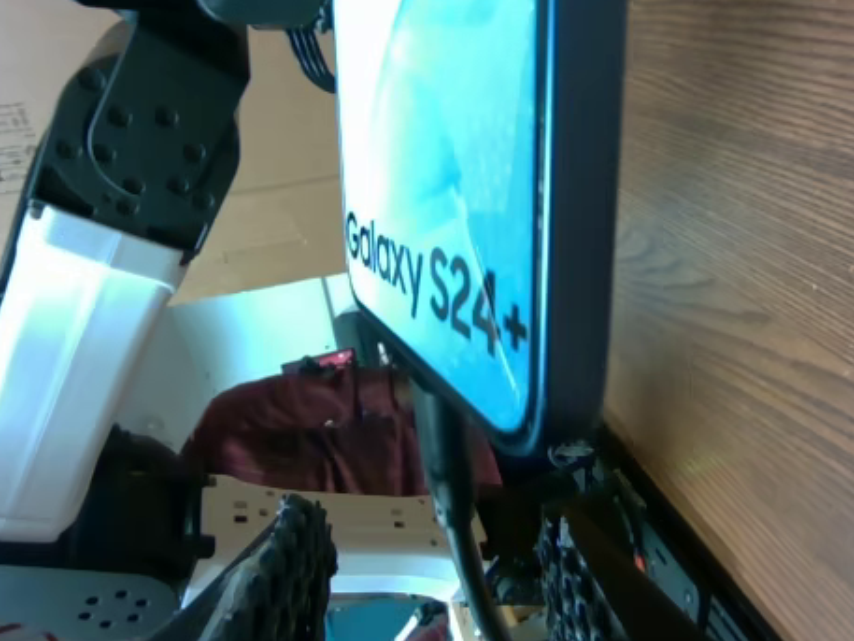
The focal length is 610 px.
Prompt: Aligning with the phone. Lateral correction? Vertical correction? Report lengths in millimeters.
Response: 3 to the right, 69 up

